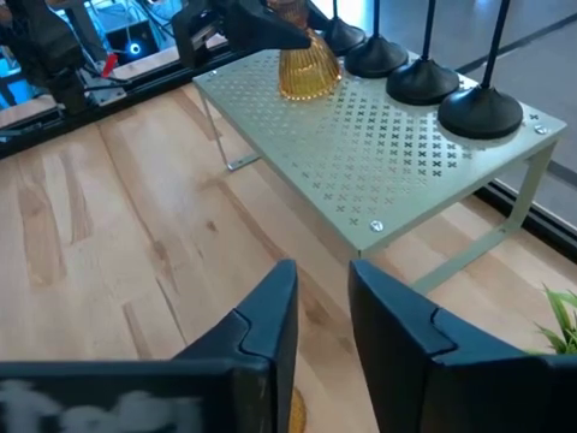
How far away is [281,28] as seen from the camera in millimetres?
356

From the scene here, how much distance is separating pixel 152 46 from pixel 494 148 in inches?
91.16

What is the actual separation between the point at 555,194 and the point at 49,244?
1689mm

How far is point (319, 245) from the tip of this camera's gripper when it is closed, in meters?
0.33

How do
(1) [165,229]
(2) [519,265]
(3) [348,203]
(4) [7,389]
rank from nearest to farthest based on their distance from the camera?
1. (4) [7,389]
2. (3) [348,203]
3. (2) [519,265]
4. (1) [165,229]

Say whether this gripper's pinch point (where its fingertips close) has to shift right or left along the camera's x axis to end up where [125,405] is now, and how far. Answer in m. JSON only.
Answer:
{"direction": "left", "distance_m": 0.025}

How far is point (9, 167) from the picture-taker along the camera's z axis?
0.63 meters

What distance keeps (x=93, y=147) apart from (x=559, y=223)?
65.5 cm

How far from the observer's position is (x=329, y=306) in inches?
15.26

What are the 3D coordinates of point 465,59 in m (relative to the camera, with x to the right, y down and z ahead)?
(1.042, -0.922, 2.277)

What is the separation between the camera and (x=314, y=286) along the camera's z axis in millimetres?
405

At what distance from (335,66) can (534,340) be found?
31.7 cm

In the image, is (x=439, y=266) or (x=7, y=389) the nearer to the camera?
(x=7, y=389)

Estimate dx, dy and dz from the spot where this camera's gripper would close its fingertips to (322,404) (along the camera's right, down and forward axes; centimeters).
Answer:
(1.8, 13.9, 21.8)

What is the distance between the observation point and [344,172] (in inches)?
12.33

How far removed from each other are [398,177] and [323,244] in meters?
0.16

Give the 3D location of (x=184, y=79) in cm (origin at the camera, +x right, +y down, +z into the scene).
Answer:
(-19.6, -25.8, 73.8)

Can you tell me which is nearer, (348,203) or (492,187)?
(348,203)

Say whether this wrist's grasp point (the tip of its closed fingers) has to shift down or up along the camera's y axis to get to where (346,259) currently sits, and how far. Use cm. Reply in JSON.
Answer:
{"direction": "down", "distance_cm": 2.8}

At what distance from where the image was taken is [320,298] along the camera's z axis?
394 mm

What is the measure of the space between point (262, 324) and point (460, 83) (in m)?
0.37

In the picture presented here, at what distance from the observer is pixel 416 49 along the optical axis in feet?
7.95

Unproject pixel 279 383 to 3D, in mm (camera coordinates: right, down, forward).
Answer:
(-2, 28, 66)

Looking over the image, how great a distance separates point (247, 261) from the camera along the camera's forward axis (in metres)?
0.44

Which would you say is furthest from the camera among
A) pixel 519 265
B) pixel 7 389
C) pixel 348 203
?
pixel 519 265

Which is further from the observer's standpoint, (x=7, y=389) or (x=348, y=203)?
(x=348, y=203)

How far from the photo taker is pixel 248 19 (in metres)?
0.35
